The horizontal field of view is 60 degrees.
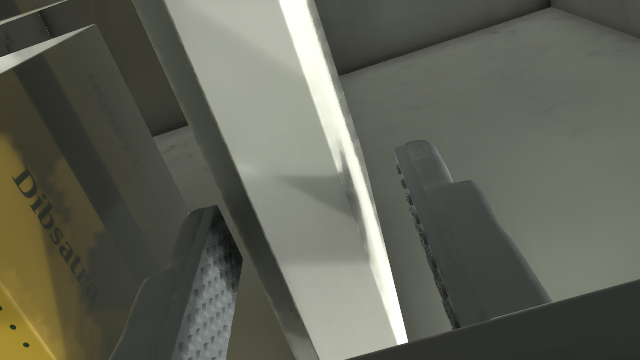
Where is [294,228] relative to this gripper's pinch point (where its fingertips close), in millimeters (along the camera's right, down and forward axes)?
(-4, 4, -27)

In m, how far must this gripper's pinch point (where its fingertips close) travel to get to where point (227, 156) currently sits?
0.029

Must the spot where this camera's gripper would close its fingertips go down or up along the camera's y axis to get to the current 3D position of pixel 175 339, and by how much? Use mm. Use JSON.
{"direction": "down", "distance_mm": 23}

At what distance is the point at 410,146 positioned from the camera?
0.144 m

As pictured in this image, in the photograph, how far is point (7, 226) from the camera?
0.223 m

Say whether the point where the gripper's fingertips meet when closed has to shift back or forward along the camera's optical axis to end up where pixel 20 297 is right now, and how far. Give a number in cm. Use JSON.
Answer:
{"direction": "forward", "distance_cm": 6.2}

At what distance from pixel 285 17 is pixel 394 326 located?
0.275 ft

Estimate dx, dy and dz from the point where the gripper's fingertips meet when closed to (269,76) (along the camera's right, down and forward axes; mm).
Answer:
(-9, -28, -43)

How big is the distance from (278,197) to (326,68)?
9.3cm

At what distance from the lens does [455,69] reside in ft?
1.815

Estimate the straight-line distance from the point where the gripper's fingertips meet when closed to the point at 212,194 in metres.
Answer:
0.326

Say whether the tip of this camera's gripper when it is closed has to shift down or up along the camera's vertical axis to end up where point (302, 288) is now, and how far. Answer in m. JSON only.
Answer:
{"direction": "down", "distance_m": 0.020}

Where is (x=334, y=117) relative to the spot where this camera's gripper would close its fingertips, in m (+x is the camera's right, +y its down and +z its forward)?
(0.006, -0.026, 0.006)

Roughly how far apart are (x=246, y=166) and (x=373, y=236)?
2.66 inches

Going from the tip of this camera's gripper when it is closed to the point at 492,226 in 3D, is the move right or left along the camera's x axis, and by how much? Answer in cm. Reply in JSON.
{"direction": "right", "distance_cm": 3.4}

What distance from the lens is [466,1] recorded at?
63.7 cm

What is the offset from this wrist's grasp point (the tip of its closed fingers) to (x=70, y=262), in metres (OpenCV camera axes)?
(-0.115, 0.031, 0.101)

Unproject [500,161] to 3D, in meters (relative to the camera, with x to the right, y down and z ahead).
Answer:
(0.119, -0.012, 0.362)

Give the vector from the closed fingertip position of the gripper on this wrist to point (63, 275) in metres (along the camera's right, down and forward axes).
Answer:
(-0.114, 0.036, 0.093)

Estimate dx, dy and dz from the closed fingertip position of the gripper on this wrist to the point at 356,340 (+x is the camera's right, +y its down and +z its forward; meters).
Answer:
(0.011, 0.035, -0.013)
